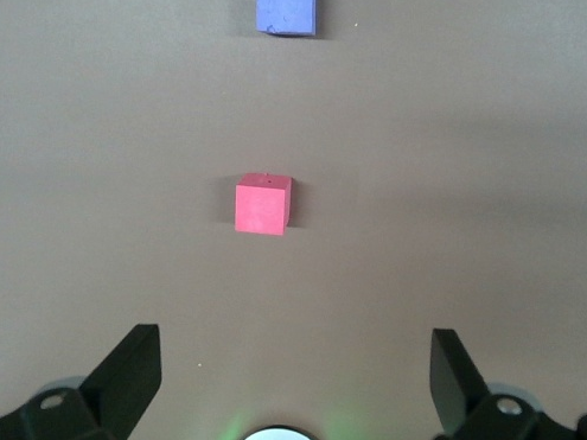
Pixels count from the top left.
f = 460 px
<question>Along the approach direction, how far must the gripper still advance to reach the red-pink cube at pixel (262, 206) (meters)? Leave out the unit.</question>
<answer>0.40</answer>
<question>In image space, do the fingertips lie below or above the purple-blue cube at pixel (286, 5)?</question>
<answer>Below</answer>
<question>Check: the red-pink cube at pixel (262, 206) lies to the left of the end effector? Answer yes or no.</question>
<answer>Yes</answer>
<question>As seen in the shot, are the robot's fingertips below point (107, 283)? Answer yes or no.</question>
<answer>Yes</answer>
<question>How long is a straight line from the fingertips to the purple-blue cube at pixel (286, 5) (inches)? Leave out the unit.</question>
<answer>16</answer>
